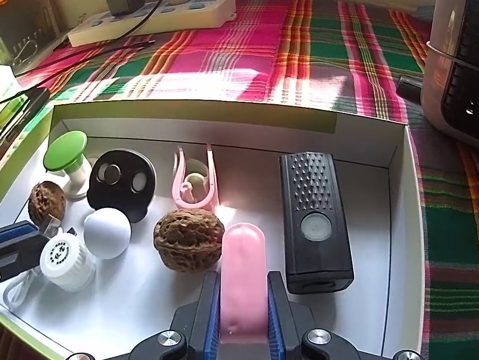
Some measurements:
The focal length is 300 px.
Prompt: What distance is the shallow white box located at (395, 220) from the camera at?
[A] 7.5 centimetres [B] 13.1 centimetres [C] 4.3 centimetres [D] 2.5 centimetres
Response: [B]

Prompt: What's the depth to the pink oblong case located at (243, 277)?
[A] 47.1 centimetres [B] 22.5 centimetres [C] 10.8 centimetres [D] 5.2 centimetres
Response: [C]

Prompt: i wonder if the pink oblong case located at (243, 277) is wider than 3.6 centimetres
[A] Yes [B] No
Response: [B]

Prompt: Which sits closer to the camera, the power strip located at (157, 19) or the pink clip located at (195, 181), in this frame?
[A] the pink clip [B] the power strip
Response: [A]

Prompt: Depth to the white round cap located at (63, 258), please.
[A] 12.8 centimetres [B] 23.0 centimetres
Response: [A]

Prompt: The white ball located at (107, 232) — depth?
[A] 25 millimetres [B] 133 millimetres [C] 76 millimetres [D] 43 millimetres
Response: [B]

